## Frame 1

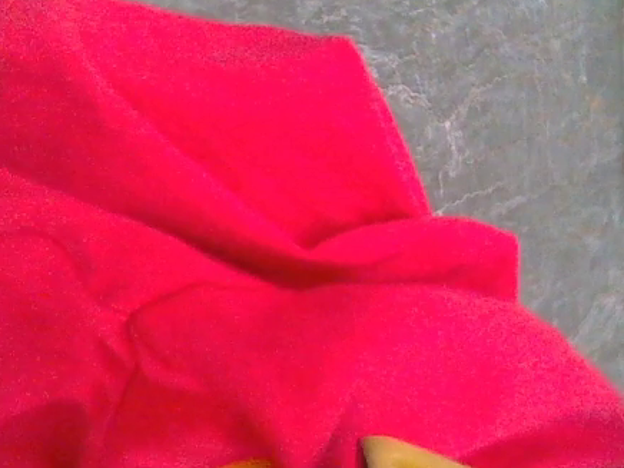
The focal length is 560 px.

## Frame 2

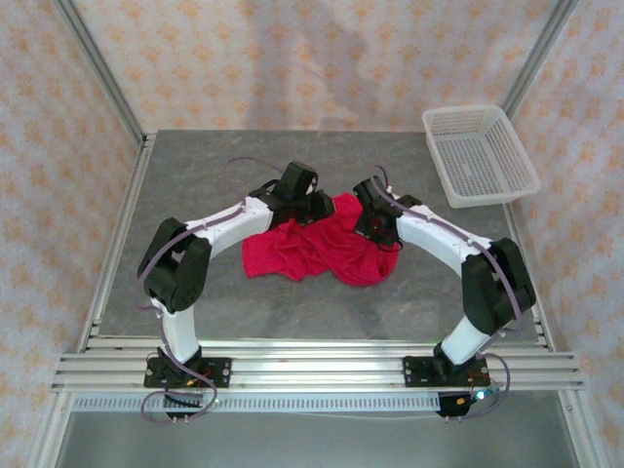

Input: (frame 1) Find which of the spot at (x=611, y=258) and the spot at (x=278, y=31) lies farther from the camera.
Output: The spot at (x=611, y=258)
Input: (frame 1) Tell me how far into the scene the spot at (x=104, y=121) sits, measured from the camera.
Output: About 15.0 cm
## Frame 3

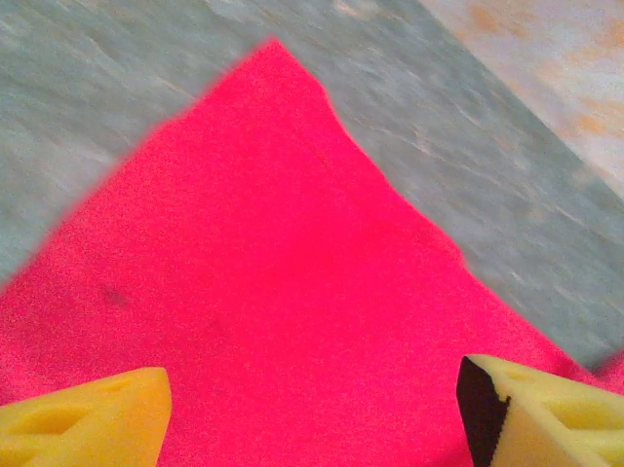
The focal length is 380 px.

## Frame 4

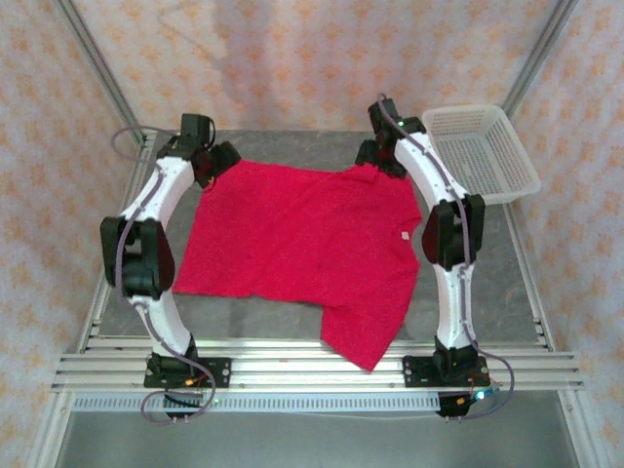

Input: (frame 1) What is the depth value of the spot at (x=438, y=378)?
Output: About 13.6 cm
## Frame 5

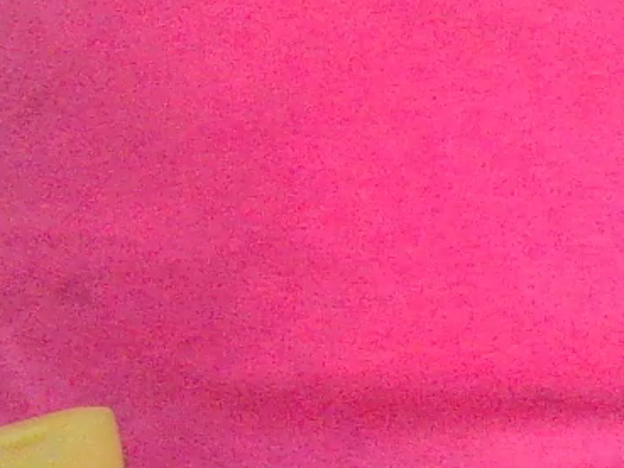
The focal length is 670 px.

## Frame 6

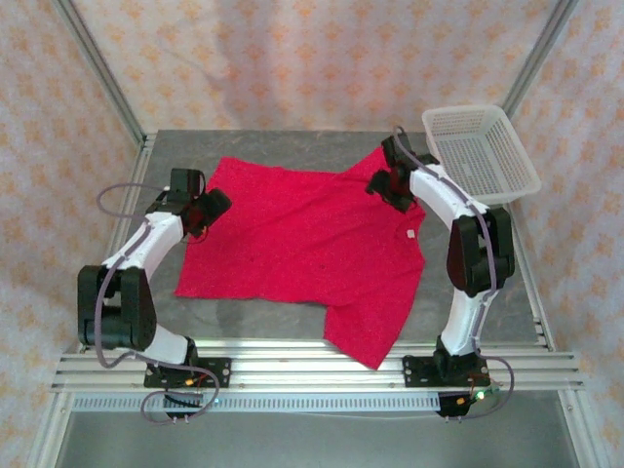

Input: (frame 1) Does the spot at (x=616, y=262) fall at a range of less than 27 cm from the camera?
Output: Nope
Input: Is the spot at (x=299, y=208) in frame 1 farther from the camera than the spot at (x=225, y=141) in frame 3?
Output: Nope
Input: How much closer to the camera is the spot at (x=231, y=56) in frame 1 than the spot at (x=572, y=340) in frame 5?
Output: 5.2 cm
